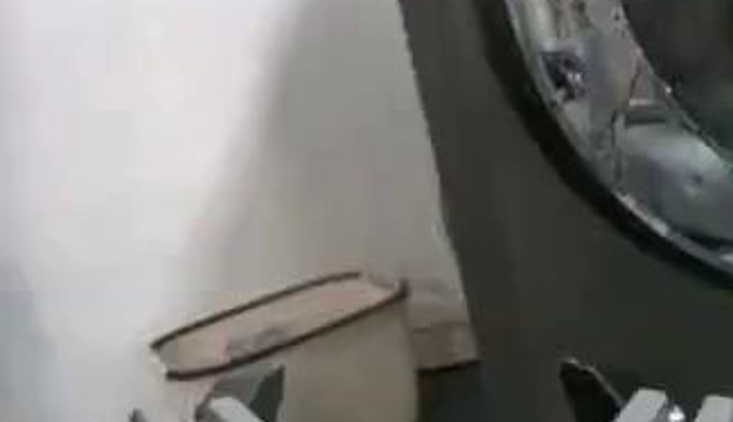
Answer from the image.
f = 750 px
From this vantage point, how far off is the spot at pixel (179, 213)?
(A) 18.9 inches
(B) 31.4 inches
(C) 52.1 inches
C
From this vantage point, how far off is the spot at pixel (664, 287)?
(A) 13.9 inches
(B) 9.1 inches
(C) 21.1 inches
C
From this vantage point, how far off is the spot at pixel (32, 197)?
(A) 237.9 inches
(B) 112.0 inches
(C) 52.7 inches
C
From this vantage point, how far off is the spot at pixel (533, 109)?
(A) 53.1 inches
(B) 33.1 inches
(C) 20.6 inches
C
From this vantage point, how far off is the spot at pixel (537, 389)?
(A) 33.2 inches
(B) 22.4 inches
B
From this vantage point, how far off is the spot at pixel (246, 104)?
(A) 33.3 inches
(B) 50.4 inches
B
